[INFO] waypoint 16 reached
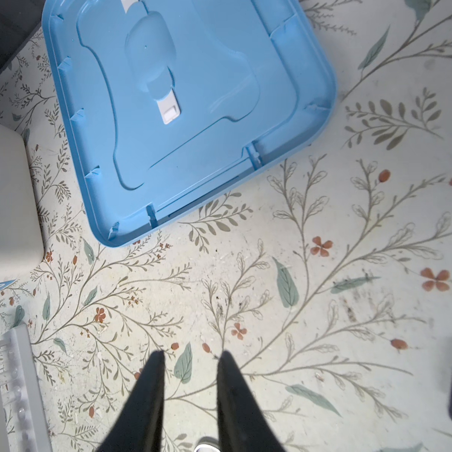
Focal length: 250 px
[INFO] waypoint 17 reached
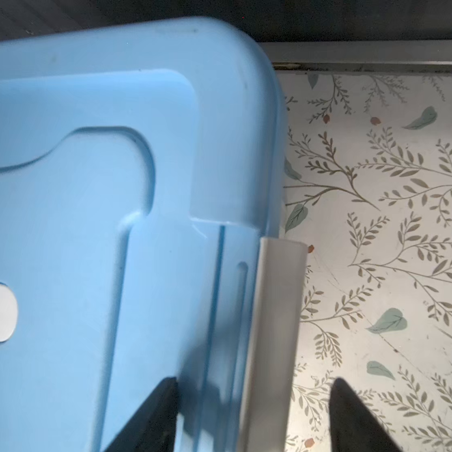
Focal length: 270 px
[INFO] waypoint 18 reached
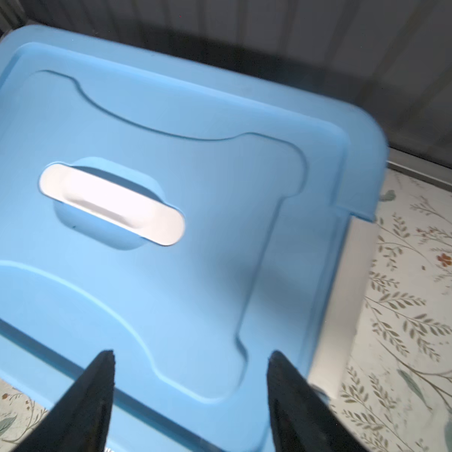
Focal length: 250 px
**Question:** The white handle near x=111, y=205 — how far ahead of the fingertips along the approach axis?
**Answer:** approx. 9.9 cm

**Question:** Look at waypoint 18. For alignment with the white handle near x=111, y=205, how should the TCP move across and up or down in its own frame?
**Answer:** left 5.2 cm / up 1.7 cm

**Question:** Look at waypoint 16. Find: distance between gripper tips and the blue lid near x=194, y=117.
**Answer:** approx. 19.1 cm

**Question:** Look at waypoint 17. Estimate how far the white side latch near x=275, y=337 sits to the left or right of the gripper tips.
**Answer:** right 0.8 cm

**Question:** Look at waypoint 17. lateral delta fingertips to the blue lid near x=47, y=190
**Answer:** left 8.8 cm

